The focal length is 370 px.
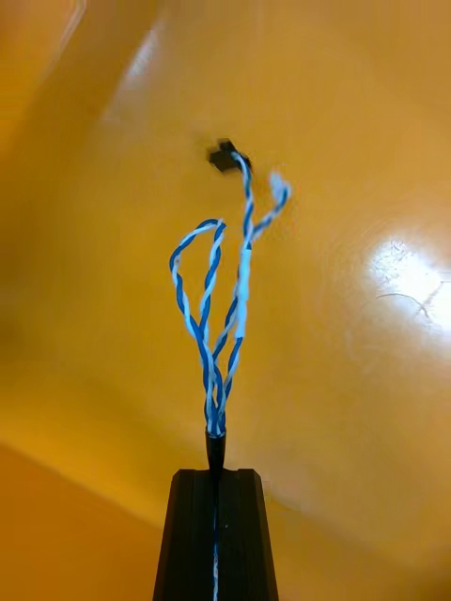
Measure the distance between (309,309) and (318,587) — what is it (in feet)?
0.478

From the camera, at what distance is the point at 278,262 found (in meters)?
0.133

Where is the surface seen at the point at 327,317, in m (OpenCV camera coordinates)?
(0.041, 0.007, 0.139)

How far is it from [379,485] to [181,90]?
0.177m

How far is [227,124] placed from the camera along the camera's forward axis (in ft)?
0.394

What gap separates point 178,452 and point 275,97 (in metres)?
0.139

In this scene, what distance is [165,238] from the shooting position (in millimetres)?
130

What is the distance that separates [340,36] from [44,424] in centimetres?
17.6

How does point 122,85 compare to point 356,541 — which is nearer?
point 122,85

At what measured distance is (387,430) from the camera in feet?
0.507

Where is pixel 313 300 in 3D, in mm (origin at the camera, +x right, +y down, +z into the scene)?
(35, 0, 137)

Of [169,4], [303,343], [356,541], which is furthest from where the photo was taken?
[356,541]

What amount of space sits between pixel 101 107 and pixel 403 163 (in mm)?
102

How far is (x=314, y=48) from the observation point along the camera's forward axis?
115 millimetres

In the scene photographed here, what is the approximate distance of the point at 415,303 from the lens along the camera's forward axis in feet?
0.456

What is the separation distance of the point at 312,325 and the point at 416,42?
0.098 m

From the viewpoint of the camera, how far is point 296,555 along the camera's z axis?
6.85 inches

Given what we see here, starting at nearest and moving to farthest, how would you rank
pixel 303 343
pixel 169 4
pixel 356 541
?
pixel 169 4, pixel 303 343, pixel 356 541

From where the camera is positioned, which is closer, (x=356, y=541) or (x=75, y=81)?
(x=75, y=81)

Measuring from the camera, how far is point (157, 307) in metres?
0.137

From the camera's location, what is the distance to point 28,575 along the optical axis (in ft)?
0.410

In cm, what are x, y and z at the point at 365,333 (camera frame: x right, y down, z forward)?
(5.7, 1.3, 14.2)

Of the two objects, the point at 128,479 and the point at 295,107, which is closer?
the point at 295,107
